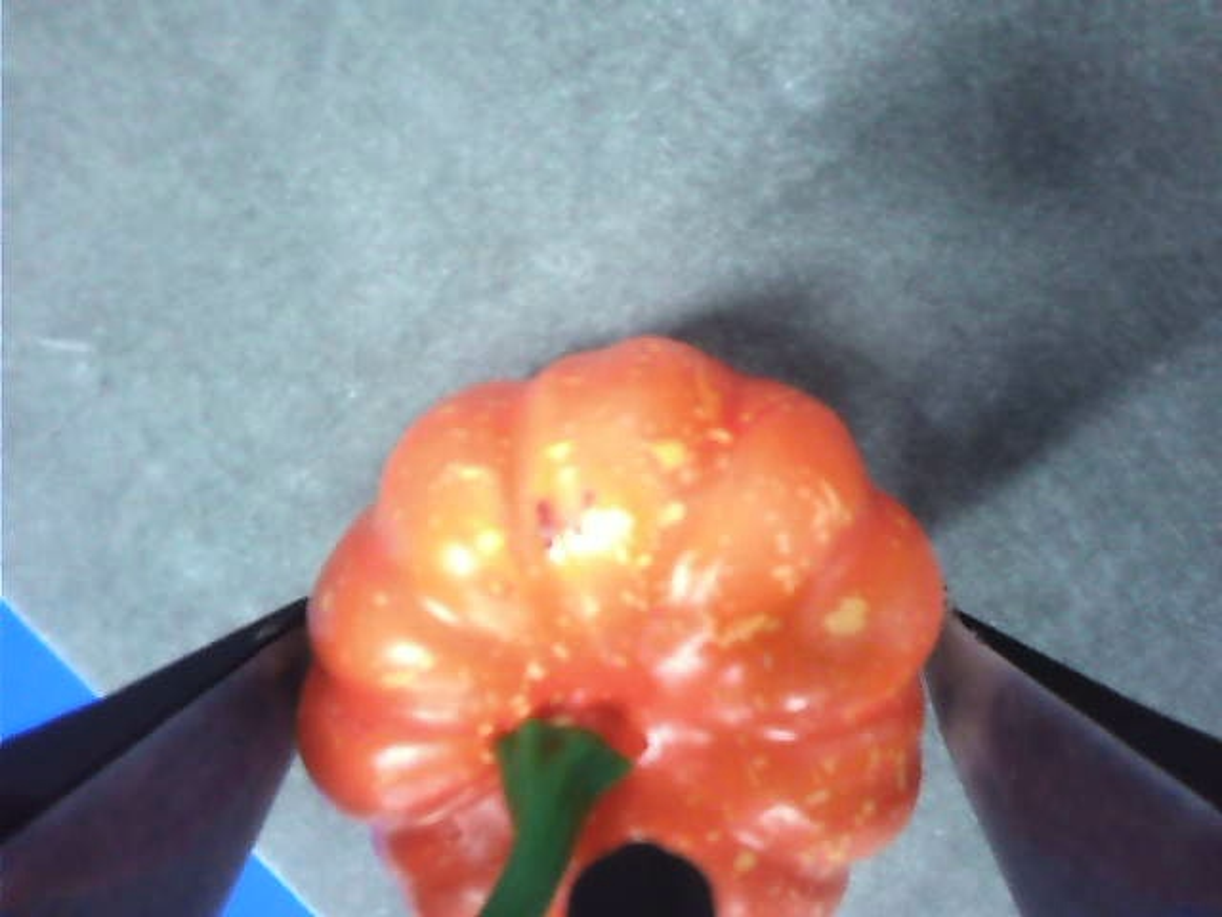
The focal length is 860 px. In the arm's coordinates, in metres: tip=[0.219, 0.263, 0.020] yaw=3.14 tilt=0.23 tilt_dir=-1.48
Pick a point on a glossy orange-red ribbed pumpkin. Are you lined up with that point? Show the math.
Glossy orange-red ribbed pumpkin: at (619, 614)
Where the gripper would land: (625, 622)
Gap right in the picture ~ 0.000 m
Gap up in the picture ~ 0.016 m
Picture right, in the arm's axes = (cos(yaw), sin(yaw)) = (cos(3.14), sin(3.14)) = (-1.000, 0.002)
Picture up, in the arm's axes = (-sin(yaw), cos(yaw)) = (-0.002, -1.000)
Move = gap right * picture right + gap up * picture up = 0.000 * (-1.000, 0.002) + 0.016 * (-0.002, -1.000) = (0.000, -0.016) m
Target = tip + move = (0.219, 0.263) + (0.000, -0.016) = (0.219, 0.247) m
Distance to move = sqrt(0.000**2 + (-0.016)**2) = 0.016 m
Lined up (within 0.02 m)? 0.016 < 0.02, so yes
